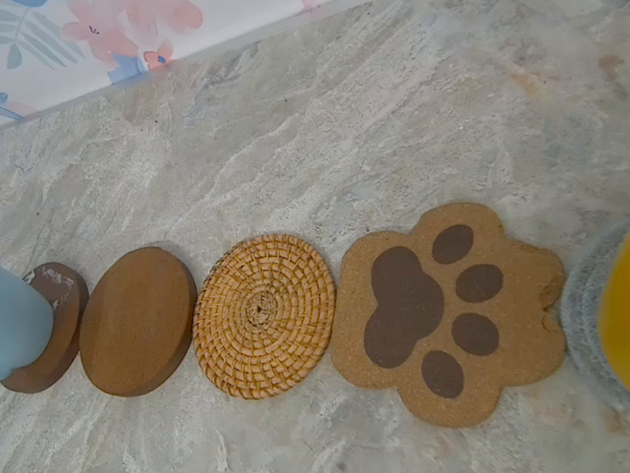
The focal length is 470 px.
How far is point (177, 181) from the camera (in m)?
0.40
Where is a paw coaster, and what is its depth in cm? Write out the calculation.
Location: (445, 329)
Opposite edges: (447, 205), (447, 426)
Span in pixels = 426 - 205 = 221 px
Real span: about 11.7 cm
Distance = focal length * real span / span in pixels = 470 * 11.7 / 221 = 24.9 cm
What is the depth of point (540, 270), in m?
0.24
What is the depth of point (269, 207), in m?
0.34
